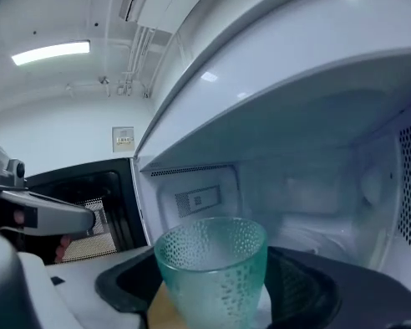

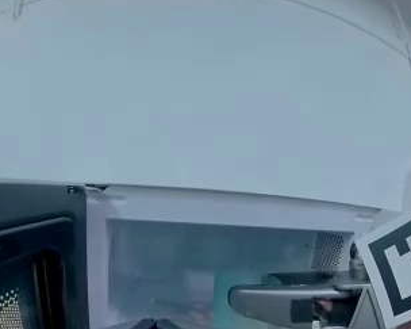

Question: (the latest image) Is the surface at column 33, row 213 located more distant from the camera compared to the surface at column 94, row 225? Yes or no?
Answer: No.

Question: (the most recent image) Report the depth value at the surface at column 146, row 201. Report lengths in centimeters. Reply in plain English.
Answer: It's roughly 16.6 cm from the lens.

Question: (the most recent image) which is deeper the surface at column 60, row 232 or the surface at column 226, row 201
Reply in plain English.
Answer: The surface at column 226, row 201 is more distant.

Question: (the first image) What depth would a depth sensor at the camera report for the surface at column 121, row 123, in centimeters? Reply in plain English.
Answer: 245.2 cm from the camera.

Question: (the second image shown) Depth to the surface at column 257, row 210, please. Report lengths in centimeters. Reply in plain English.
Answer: That's 18.8 cm.

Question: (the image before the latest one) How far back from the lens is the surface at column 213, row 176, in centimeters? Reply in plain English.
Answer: Roughly 32.5 cm from the viewpoint.

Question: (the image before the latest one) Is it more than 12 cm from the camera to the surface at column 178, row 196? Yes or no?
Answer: Yes.

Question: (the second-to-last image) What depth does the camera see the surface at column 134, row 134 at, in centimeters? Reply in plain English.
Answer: Roughly 258.6 cm from the viewpoint.

